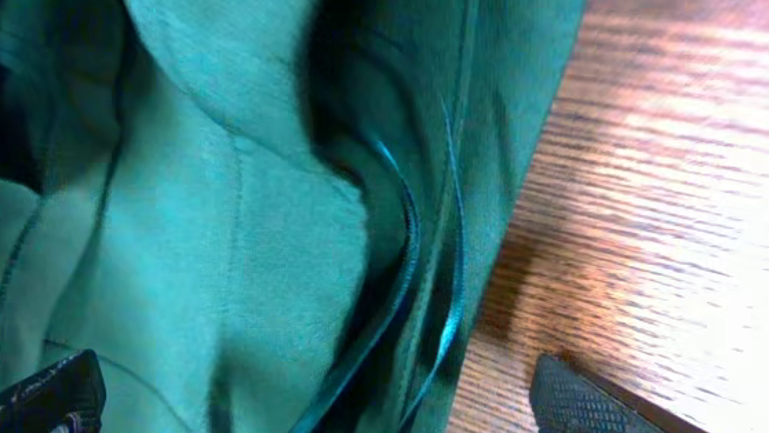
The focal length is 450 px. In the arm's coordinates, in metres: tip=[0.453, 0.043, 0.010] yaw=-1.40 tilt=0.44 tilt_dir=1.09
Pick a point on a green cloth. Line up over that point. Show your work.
Green cloth: at (201, 237)
Spot straight below the gripper: (353, 340)
Gap right in the picture ≈ -0.047 m
Gap up in the picture ≈ 0.021 m
Picture right, in the arm's axes = (cos(yaw), sin(yaw)) = (cos(-1.40), sin(-1.40)) = (0.170, -0.985)
Picture up, in the arm's axes = (-sin(yaw), cos(yaw)) = (0.985, 0.170)
Move = gap right × picture right + gap up × picture up = -0.047 × (0.170, -0.985) + 0.021 × (0.985, 0.170) = (0.013, 0.050) m
Goal = tip + move = (0.453, 0.043) + (0.013, 0.050) = (0.466, 0.093) m
Length of the move = √(0.013² + 0.050²) = 0.052 m
Lined up before moving (within 0.02 m)? 0.052 ≥ 0.02, so no
